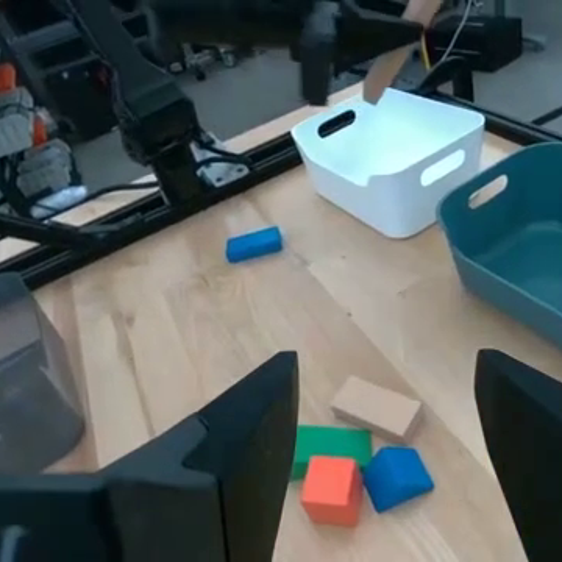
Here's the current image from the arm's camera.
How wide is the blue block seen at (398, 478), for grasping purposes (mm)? 38 mm.
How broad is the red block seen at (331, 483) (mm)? 35 mm.
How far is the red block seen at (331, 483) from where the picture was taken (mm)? 303 mm.
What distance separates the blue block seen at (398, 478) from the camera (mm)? 306 mm.
